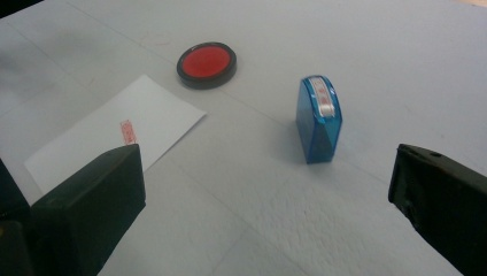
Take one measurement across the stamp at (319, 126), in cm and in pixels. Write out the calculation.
Physical size ≈ 7.0 cm
Endpoints: (319, 75), (319, 162)
Size in the image = 162 - 75 = 87 px
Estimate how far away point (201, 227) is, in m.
0.19
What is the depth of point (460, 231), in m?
0.07
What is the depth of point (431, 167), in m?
0.07
